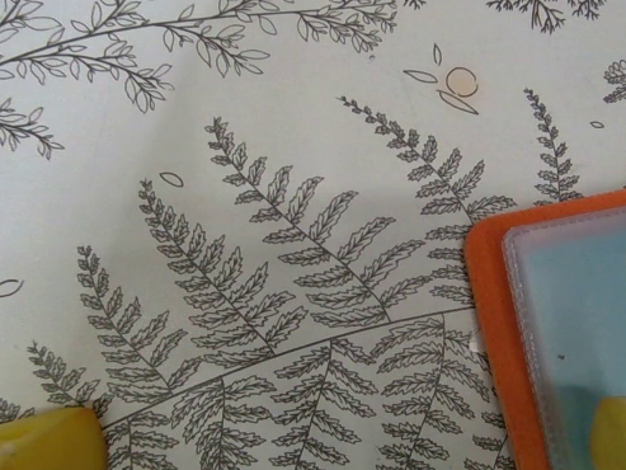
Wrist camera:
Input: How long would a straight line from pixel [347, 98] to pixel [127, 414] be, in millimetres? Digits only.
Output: 80
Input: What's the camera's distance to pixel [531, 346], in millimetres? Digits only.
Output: 100
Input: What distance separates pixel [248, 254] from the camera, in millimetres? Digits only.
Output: 104
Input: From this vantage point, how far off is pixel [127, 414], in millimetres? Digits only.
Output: 98
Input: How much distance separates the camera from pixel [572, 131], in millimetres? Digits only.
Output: 112
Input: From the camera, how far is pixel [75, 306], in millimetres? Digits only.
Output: 100
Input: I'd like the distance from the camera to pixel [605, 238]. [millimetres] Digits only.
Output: 103
